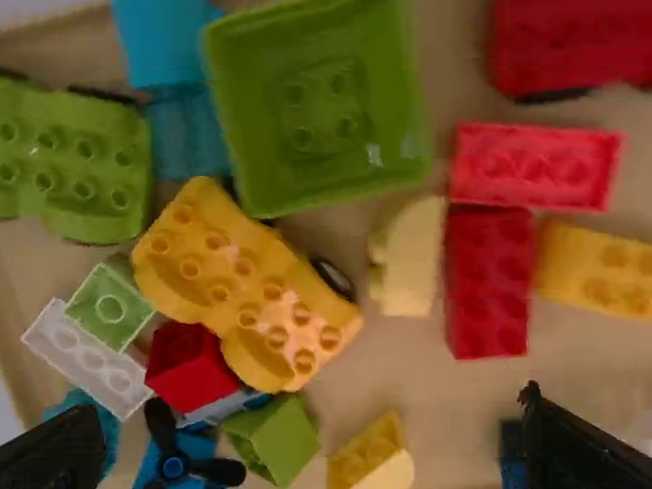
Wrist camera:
The wooden tray near (589, 359) and the green block near (274, 436) differ in distance from the gripper's fingertips, and the closer object is the green block.
Of the red block near (509, 165) and the yellow block near (211, 268), the object located closer to the end-effector's fingertips is the yellow block.
